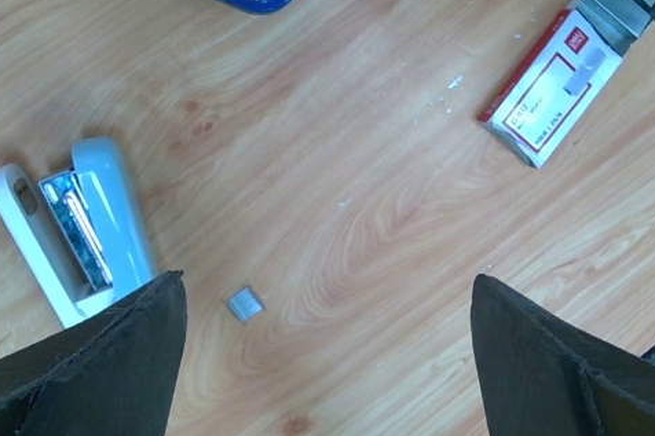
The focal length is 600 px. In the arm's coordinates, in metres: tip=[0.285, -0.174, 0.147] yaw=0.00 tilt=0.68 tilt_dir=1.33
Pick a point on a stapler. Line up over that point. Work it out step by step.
Stapler: pixel (68, 213)
Where the gripper would land: (272, 185)
Offset right in the image ≈ -0.086 m
Offset up in the image ≈ -0.004 m
Image right, in the arm's axes = (cos(yaw), sin(yaw)) = (cos(0.00), sin(0.00)) = (1.000, 0.000)
Image up, in the arm's axes = (-sin(yaw), cos(yaw)) = (0.000, 1.000)
Move = offset right * image right + offset up * image up = -0.086 * (1.000, 0.000) + (-0.004) * (0.000, 1.000) = (-0.086, -0.004) m
Target = tip + move = (0.285, -0.174) + (-0.086, -0.004) = (0.199, -0.178) m
Distance to move = sqrt((-0.086)^2 + (-0.004)^2) = 0.086 m
Lined up already (within 0.02 m)? 0.086 >= 0.02, so no
